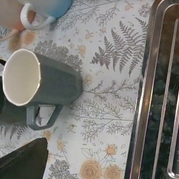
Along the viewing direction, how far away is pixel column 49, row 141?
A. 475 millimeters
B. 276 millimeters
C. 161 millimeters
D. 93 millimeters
A.
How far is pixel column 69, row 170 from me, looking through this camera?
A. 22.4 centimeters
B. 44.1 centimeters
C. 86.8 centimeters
B.
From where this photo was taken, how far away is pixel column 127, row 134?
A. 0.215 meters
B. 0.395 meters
B.
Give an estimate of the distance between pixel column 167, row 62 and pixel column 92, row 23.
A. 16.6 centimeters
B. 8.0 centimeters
A.
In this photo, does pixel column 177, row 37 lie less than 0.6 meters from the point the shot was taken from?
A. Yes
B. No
A.
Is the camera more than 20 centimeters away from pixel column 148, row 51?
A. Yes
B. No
A.
